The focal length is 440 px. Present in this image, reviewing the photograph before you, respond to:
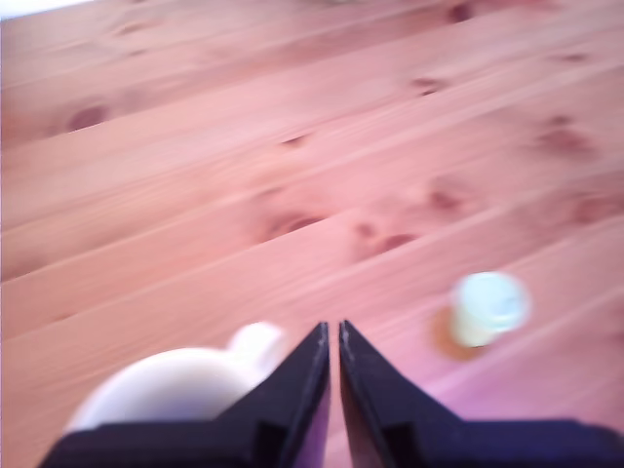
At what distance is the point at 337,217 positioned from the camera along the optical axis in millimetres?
334

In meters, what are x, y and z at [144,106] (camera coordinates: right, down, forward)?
(-0.159, -0.123, 0.412)

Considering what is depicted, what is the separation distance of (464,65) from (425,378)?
1.076 feet

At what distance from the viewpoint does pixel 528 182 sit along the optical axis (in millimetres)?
354

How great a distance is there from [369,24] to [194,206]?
0.992ft

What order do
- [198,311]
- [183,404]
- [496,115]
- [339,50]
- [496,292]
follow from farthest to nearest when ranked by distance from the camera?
[339,50], [496,115], [198,311], [496,292], [183,404]

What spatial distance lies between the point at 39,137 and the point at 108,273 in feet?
0.562

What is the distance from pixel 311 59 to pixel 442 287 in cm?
28.1

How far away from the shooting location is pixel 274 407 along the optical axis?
8.1cm

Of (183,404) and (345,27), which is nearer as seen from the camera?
(183,404)

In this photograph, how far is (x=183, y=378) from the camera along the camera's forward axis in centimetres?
19.2

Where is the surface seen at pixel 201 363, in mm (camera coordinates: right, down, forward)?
(-48, 53, 188)

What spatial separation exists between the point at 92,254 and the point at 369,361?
0.276 m

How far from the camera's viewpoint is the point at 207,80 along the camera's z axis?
43.5cm

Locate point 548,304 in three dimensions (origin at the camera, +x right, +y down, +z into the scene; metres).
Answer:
(0.153, 0.044, 0.291)

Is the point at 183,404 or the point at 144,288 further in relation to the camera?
the point at 144,288

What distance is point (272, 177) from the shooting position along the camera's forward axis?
0.358 meters

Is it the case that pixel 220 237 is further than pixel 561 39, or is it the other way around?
pixel 561 39

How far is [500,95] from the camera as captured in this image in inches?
16.48

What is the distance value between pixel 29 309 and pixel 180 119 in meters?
0.201

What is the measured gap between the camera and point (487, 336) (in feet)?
0.839

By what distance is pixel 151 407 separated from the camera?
19.5 centimetres

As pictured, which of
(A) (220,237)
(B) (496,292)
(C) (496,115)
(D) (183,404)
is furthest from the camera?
(C) (496,115)
